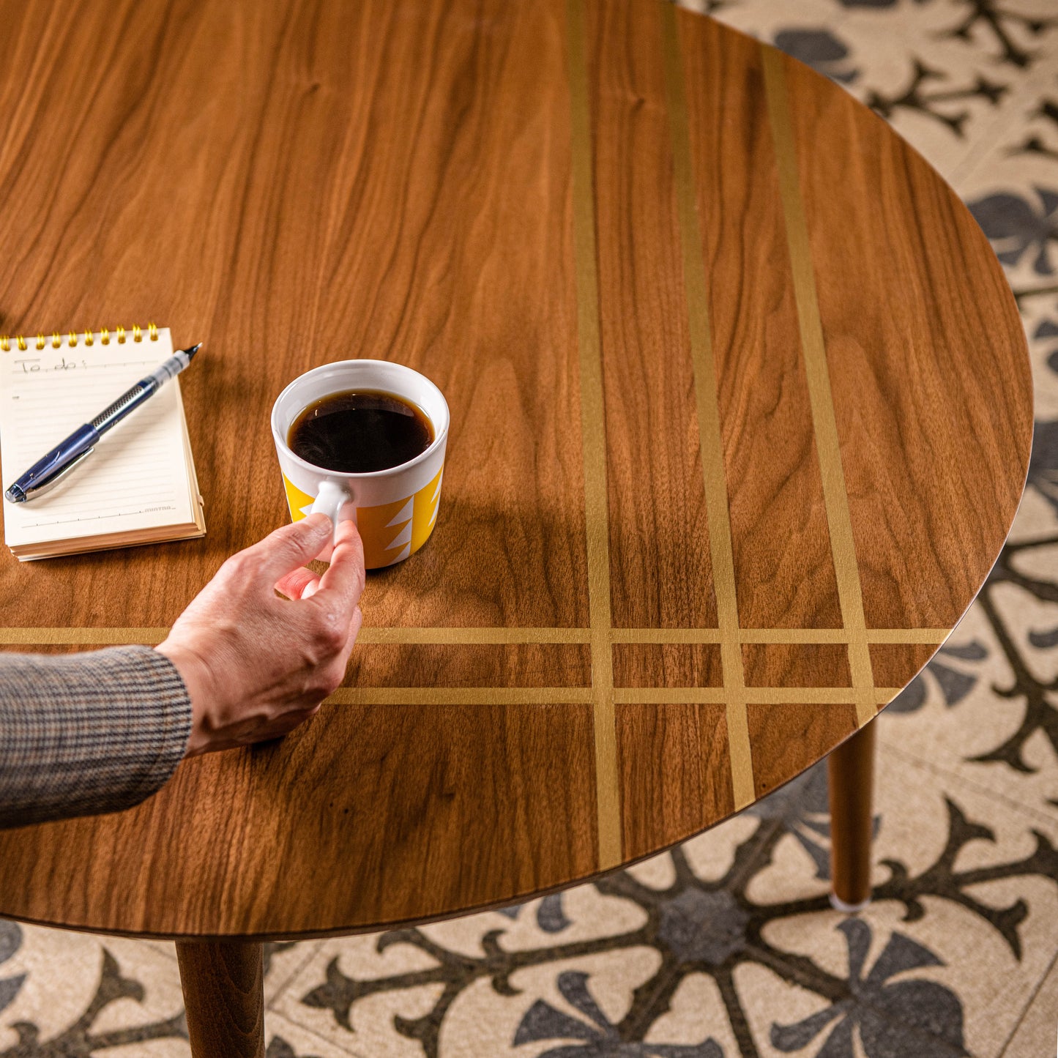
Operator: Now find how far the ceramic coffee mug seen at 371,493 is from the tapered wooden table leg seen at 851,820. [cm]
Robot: 49.8 cm
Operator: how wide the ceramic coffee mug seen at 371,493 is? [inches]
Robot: 3.2 in
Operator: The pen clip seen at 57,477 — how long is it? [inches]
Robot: 1.7 in
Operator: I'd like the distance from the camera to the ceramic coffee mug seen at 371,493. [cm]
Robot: 78.9 cm
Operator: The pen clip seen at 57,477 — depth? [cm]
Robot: 85.6 cm
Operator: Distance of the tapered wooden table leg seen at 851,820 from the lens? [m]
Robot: 1.142 m
